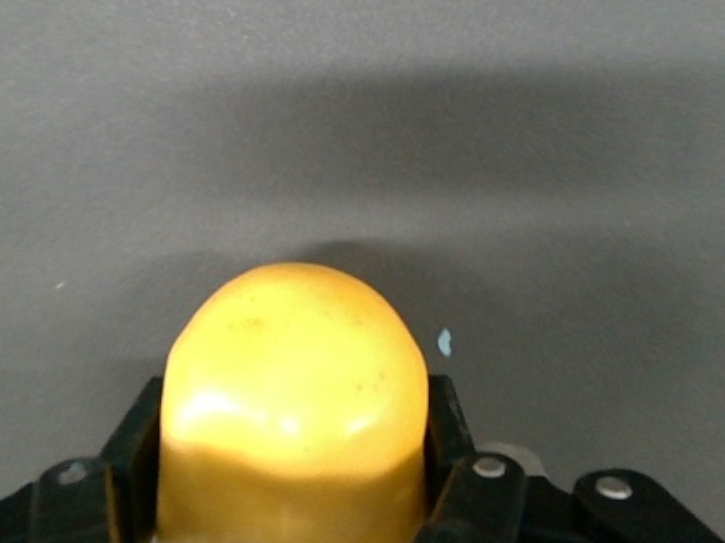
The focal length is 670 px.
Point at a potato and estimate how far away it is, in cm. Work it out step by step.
Pixel: (292, 403)
Edge pixels: (162, 428), (425, 428)
Size in the image = 425 - 162 = 263 px
True size ~ 5.0 cm
Distance = focal length * true size / size in the image = 670 * 5.0 / 263 = 12.7 cm
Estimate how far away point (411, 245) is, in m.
0.165
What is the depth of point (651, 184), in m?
0.161
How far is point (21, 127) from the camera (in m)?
0.159
